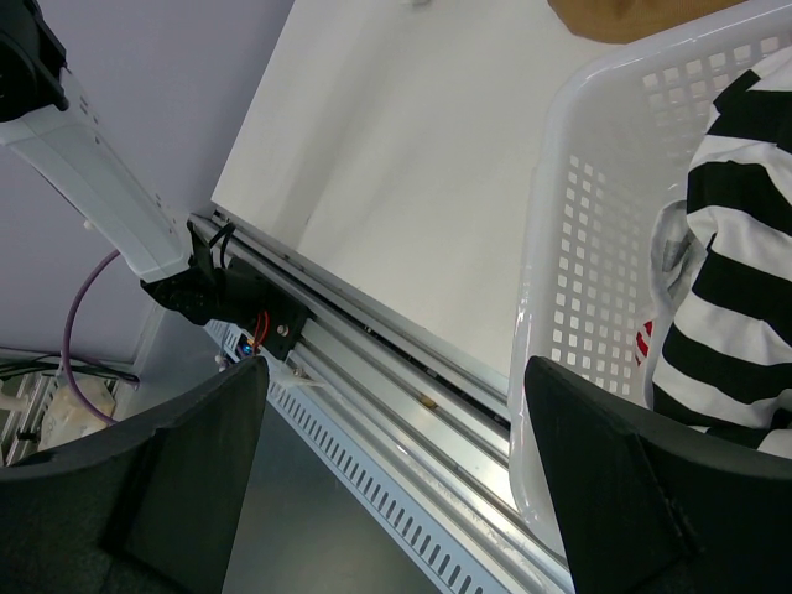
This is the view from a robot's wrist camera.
- required lateral move for the white basket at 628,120: right
- tool tip to the brown cloth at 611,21 along axis (millimetres): 313
- the brown cloth lateral offset from jaws (millimetres; use signs: + is right): 162
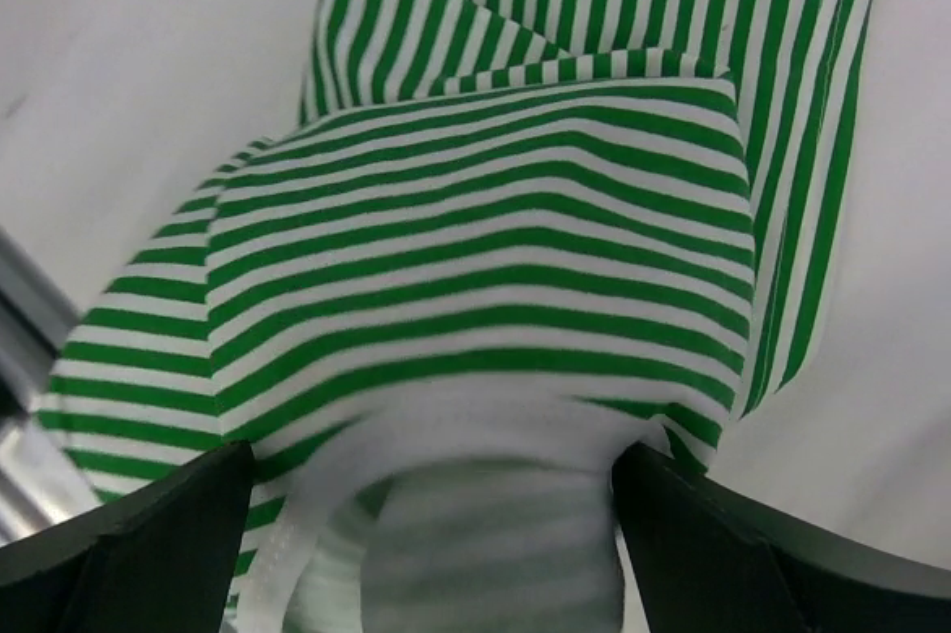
- required lateral move for the striped cloth at 559,190: right
- tool tip to the striped cloth at 559,190 along axis (millimetres): 47
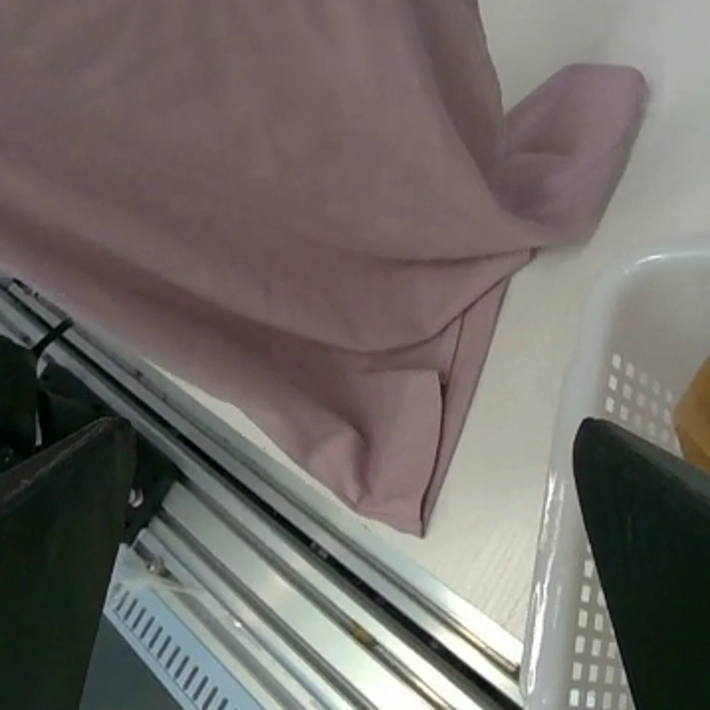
- required lateral move for the white plastic basket at 663,306: right
- tool tip to the white plastic basket at 663,306 along axis (millimetres): 158
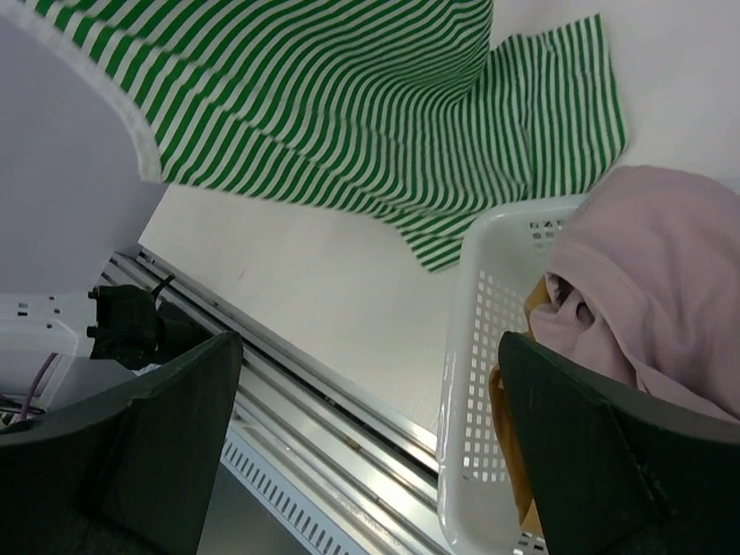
- required lateral move for the striped cloth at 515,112: right
- tool tip to the striped cloth along axis (millimetres): 367
